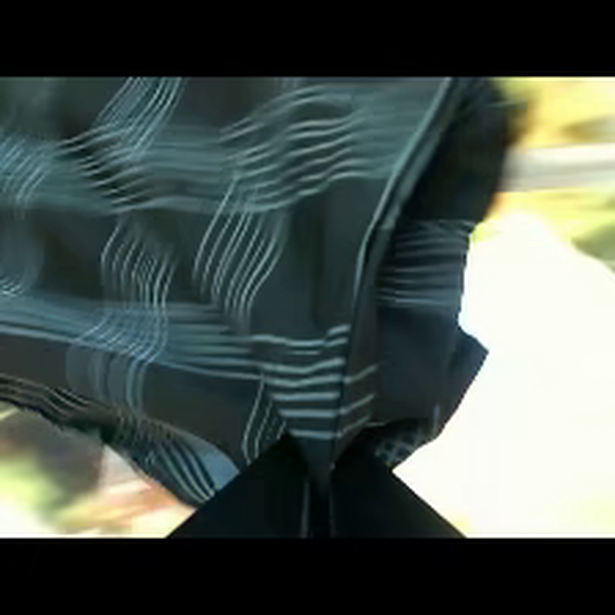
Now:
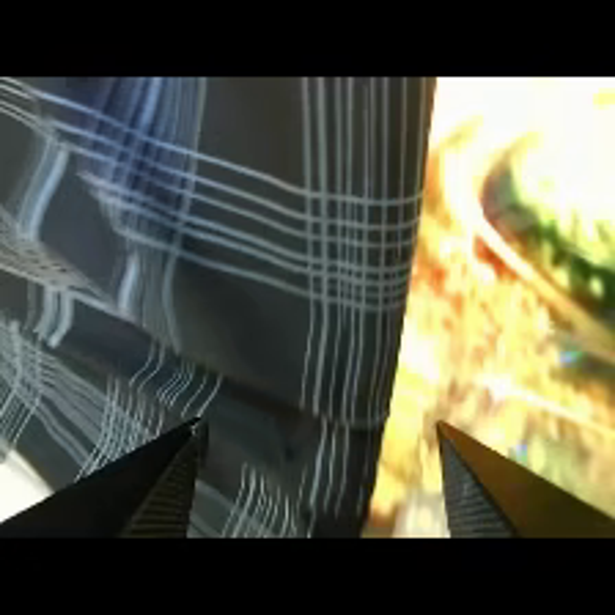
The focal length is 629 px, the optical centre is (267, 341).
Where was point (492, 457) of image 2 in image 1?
on the gripper
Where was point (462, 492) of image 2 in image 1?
on the gripper
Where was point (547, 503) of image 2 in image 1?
on the gripper
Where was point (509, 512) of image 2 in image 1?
on the gripper
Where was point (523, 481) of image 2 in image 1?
on the gripper
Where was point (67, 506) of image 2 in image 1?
on the gripper
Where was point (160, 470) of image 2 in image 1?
on the gripper
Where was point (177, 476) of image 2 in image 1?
on the gripper
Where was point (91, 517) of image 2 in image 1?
on the gripper
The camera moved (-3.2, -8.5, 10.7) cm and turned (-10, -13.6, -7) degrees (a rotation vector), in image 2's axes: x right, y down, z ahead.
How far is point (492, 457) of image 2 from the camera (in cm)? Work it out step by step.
Match in image 1: it moves with the camera, so can't triangulate
Depth ~ 13.8 cm
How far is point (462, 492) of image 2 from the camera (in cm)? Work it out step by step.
Match in image 1: it moves with the camera, so can't triangulate
Depth ~ 14.2 cm
